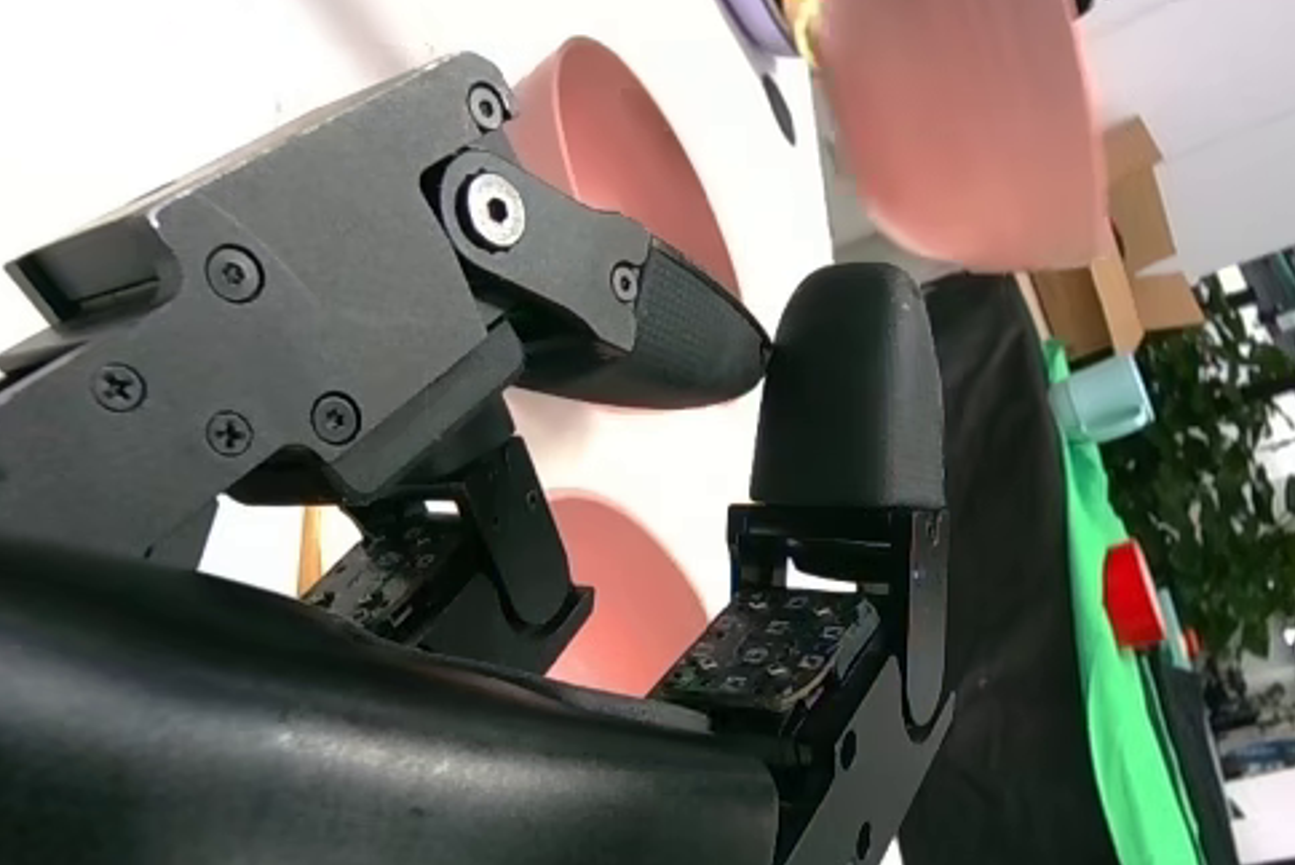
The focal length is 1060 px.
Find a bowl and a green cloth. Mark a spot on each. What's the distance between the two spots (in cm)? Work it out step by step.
Bowl: at (943, 22), depth ~ 27.6 cm
Green cloth: at (1146, 804), depth ~ 83.6 cm
Offset across the image ~ 42.7 cm
Depth offset = 83.6 - 27.6 = 56.0 cm
Straight-line distance = sqrt(offset across the image**2 + depth offset**2) = sqrt(42.7**2 + 56.0**2) = 70.4 cm
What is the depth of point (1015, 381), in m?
1.10
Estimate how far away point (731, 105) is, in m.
0.69
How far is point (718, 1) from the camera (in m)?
0.72
